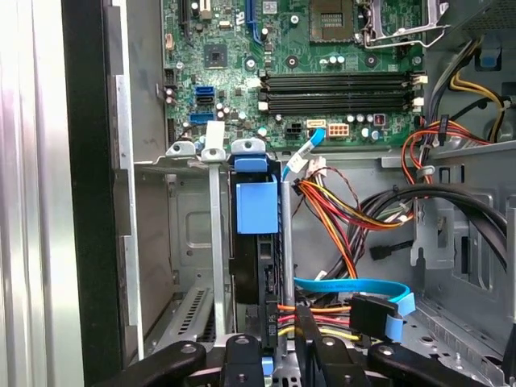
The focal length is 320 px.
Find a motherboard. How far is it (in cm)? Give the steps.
Location: (280, 68)
Edges: (165, 75), (417, 75)
Apparent span = 417 - 165 = 252 px
Actual span ≈ 23.2 cm
Depth = focal length × actual span / apparent span = 320 × 23.2 / 252 = 29.5 cm
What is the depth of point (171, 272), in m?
0.304
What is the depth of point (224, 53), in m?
0.299
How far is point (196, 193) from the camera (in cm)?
31.9
